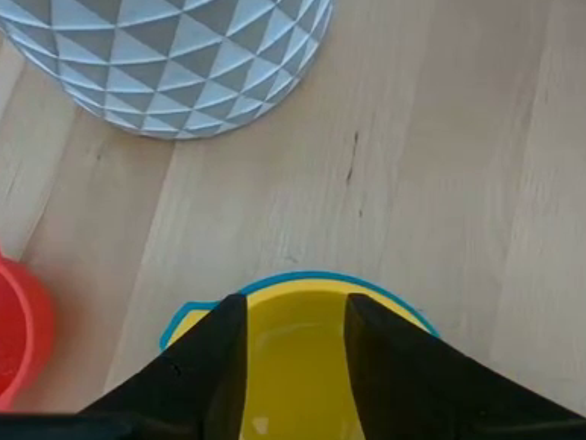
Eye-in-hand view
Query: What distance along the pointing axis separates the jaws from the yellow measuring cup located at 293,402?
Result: 4.2 centimeters.
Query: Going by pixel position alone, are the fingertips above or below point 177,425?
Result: Above.
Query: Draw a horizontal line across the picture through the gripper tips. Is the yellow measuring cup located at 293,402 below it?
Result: Yes.
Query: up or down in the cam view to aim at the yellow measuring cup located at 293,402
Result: Down.
